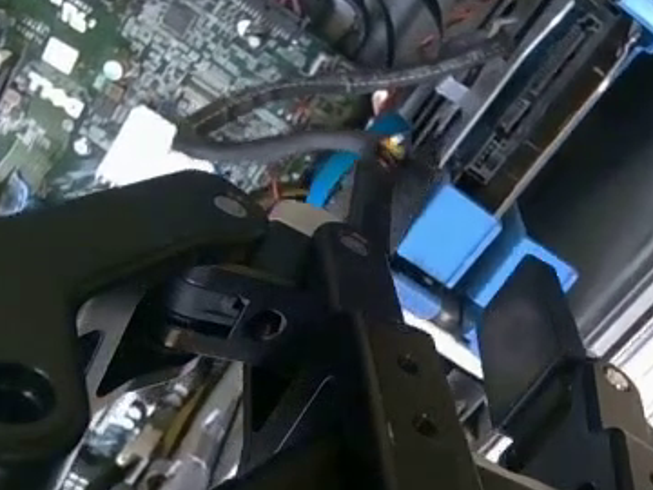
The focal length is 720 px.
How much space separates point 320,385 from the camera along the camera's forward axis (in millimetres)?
99

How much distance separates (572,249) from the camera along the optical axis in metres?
0.26

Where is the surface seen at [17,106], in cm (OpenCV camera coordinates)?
(-14.3, -6.5, 36.0)

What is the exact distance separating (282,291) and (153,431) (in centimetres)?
33.6

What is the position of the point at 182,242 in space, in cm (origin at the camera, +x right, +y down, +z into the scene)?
(-1.9, 0.0, 10.0)

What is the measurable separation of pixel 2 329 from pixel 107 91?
0.965 ft

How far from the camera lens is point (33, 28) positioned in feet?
1.13

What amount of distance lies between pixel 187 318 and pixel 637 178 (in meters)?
0.20

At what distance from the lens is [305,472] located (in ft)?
0.26

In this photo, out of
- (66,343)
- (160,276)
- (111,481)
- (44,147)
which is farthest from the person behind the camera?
(111,481)

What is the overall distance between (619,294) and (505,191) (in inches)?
1.94

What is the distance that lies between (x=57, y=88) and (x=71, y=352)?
1.008 ft

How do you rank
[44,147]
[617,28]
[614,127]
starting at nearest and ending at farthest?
[617,28] < [614,127] < [44,147]

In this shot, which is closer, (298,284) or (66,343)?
(66,343)

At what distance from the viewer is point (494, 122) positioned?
0.690 feet

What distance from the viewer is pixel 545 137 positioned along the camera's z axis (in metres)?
0.20

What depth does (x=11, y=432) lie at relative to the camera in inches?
2.58

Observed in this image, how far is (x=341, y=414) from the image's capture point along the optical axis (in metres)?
0.09

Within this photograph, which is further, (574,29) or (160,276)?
(574,29)

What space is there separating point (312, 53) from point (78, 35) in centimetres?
10.6

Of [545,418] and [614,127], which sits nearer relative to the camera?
[545,418]

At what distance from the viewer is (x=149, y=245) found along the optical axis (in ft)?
0.31

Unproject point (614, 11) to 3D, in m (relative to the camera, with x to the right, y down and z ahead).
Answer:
(0.078, -0.063, 0.188)
